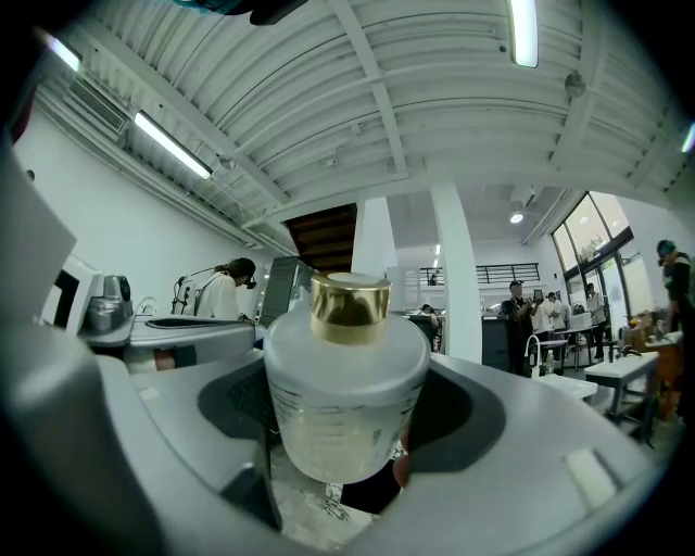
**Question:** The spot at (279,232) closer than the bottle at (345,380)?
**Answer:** No

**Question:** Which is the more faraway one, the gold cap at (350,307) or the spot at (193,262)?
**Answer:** The spot at (193,262)

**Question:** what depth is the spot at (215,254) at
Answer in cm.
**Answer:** Approximately 270.0 cm

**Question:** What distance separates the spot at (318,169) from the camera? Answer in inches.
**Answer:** Approximately 71.3 in

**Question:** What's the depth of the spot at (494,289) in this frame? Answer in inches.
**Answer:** Approximately 188.1 in

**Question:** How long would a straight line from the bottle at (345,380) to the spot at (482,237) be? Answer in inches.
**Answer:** Approximately 304.0 in

